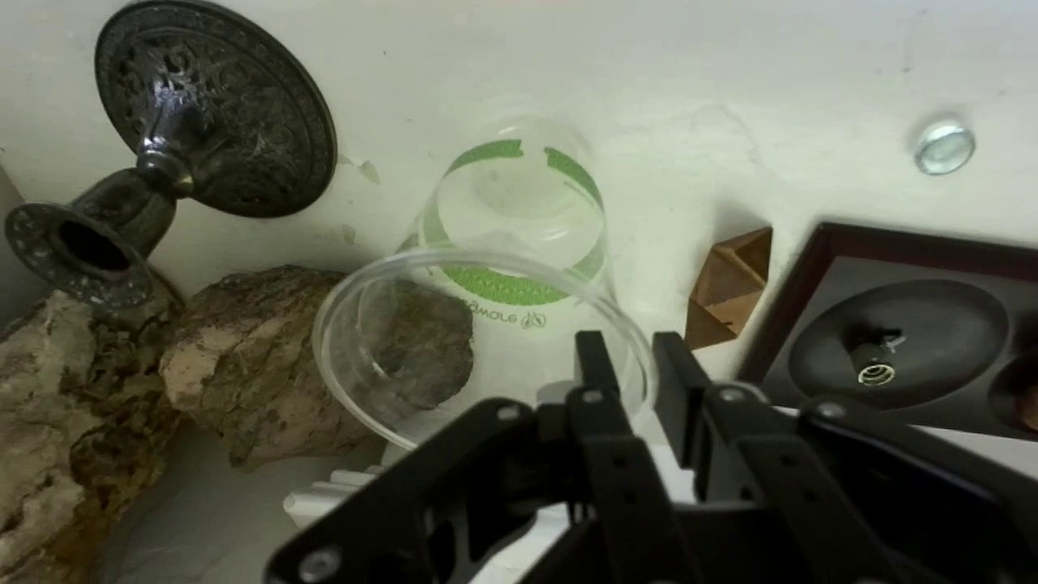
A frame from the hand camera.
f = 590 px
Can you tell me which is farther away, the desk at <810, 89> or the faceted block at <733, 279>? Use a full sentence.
From the camera's viewpoint, the farther of the desk at <810, 89> and the faceted block at <733, 279> is the faceted block.

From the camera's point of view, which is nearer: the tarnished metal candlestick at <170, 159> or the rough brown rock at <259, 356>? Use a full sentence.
Between the rough brown rock at <259, 356> and the tarnished metal candlestick at <170, 159>, the nearer to the camera turns out to be the tarnished metal candlestick.

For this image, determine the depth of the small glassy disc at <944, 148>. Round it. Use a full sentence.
In this image, the depth of the small glassy disc at <944, 148> is roughly 21 centimetres.

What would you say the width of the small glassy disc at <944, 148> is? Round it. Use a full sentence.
In reality, the small glassy disc at <944, 148> is 2 centimetres wide.

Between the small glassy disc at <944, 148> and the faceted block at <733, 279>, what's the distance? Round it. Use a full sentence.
A string stretched from the small glassy disc at <944, 148> to the faceted block at <733, 279> would measure 8 centimetres.

